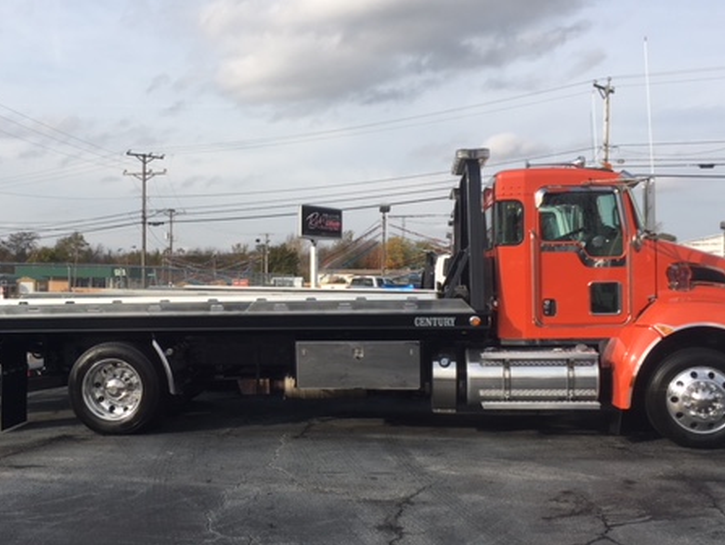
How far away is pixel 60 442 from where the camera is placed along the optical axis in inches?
335

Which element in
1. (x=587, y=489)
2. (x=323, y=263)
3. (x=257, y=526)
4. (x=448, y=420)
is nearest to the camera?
(x=257, y=526)

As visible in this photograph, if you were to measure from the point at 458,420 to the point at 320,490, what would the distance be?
11.1ft

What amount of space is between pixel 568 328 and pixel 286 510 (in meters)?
3.94

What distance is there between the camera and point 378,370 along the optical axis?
872cm

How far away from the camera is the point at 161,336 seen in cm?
879

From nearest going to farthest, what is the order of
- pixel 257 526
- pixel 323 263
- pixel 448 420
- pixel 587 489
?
pixel 257 526
pixel 587 489
pixel 448 420
pixel 323 263

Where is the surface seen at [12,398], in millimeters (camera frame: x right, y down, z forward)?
(-3870, 1391, 9003)

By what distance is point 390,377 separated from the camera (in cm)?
872

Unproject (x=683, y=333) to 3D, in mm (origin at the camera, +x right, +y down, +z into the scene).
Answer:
(3095, 591, 8348)

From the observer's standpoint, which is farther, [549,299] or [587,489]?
[549,299]

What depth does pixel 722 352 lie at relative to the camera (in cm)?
841

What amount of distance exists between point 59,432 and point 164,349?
155 cm

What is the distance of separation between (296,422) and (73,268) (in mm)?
11696

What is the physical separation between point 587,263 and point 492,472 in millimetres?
2605

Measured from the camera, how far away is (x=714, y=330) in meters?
8.27

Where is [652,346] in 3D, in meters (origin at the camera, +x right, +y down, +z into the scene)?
(2.75, 0.71, 8.20)

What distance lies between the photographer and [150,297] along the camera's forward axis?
30.3ft

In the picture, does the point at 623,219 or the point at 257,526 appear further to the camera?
the point at 623,219

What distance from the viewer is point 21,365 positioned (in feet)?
29.8

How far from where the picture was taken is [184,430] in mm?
9144

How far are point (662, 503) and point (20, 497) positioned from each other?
16.2ft

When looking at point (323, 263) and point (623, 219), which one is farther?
point (323, 263)
